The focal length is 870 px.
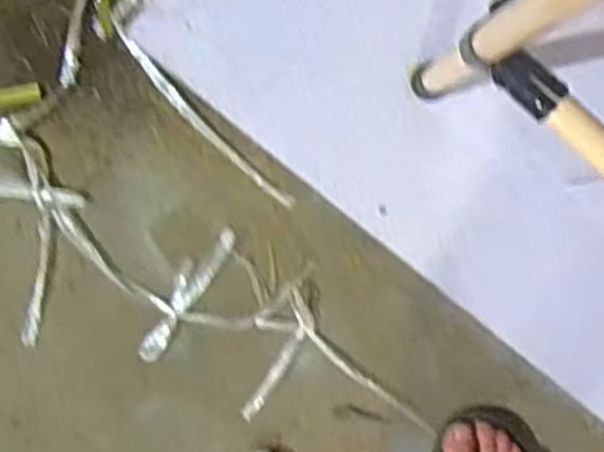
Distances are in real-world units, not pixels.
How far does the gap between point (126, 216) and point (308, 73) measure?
0.760ft

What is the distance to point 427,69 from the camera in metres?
0.830

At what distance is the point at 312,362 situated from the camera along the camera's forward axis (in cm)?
91.1

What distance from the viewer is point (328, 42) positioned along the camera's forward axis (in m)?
0.851

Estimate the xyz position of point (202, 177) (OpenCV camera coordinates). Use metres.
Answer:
(-0.100, -0.049, 0.893)

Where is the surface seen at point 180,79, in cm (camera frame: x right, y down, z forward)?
(-11.7, -14.3, 86.7)

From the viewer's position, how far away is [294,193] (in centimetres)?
88.8

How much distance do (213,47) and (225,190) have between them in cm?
14.3

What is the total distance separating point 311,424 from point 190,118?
0.341 m

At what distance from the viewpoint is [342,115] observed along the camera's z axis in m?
0.859

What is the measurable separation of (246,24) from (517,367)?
44.8 cm

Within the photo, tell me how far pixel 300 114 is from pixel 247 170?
8.2 cm

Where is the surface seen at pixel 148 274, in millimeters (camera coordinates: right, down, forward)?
(-153, 48, 889)

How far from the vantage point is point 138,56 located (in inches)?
34.31

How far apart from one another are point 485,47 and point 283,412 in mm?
477

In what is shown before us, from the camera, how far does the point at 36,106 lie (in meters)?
0.880

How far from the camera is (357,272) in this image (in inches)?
35.32

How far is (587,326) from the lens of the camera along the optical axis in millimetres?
872
